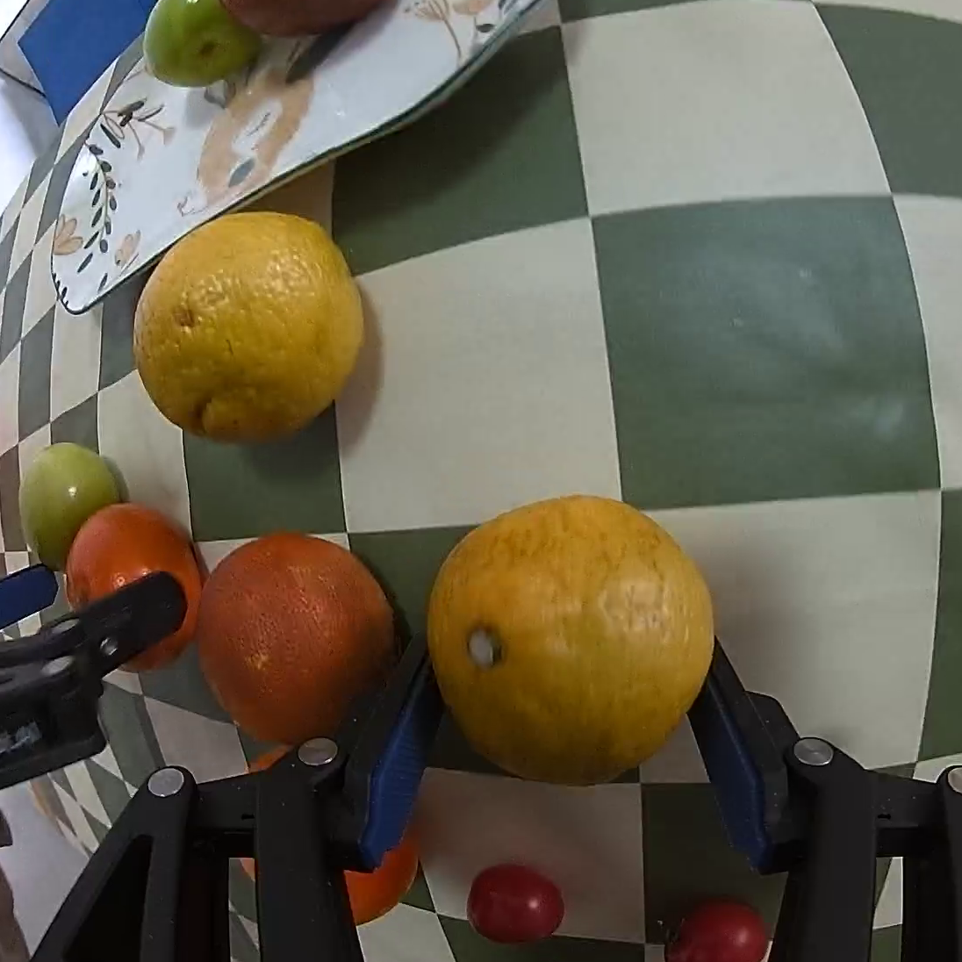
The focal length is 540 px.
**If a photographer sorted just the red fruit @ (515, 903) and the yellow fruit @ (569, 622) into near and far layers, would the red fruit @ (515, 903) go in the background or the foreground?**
the background

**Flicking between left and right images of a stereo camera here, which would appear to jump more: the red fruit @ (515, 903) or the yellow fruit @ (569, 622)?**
the yellow fruit

